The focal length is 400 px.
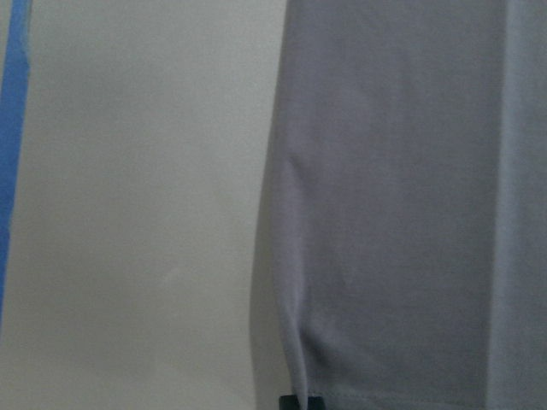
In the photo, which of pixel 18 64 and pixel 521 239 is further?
pixel 521 239

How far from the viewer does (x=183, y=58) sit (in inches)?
6.78

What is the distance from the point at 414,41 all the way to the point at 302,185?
0.286 feet

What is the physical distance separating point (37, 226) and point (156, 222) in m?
0.047

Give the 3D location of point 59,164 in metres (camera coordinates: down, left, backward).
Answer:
(-0.018, 0.088, -0.162)

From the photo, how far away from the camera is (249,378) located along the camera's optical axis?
16.4cm

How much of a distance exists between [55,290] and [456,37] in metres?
0.210

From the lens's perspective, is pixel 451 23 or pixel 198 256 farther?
pixel 451 23

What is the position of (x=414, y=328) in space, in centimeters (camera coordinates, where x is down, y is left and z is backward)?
(5.4, -6.3, -17.7)

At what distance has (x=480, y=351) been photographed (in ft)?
0.587

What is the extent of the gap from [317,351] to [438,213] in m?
0.083

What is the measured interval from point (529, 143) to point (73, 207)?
20.8 centimetres

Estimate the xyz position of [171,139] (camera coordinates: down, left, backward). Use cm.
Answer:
(-2.9, 4.3, -16.9)

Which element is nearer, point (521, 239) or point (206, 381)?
point (206, 381)

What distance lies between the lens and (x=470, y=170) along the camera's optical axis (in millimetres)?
185

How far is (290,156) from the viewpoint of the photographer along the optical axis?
17.5 centimetres

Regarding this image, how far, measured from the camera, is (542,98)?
19.3 centimetres

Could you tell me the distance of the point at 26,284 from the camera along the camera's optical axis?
0.514ft

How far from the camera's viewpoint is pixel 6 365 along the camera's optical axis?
0.153 metres

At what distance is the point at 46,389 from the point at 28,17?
152 mm

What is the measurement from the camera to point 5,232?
0.157 m
